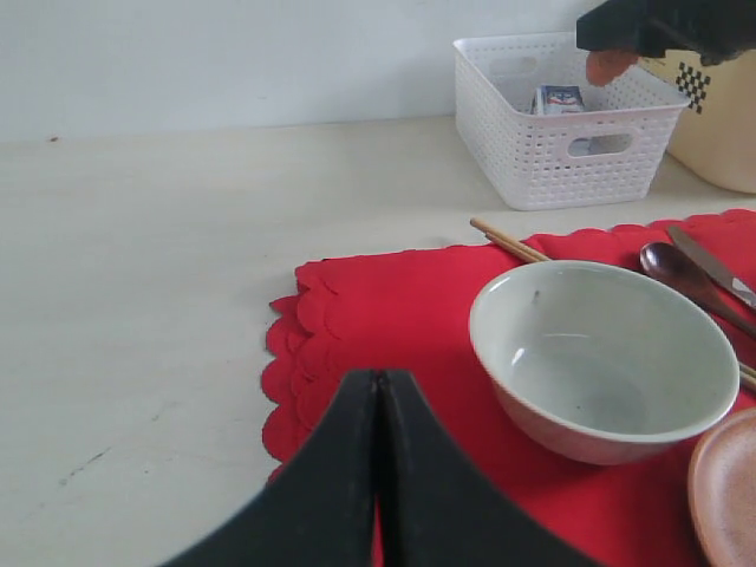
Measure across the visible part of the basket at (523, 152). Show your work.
Actual span ~ 21.8 cm
Edge pixels: (457, 126), (679, 113)
Apparent span = sqrt((679 - 457)**2 + (126 - 113)**2) = 222 px
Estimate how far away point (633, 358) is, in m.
0.339
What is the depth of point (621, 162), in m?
0.486
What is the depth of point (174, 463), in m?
0.307
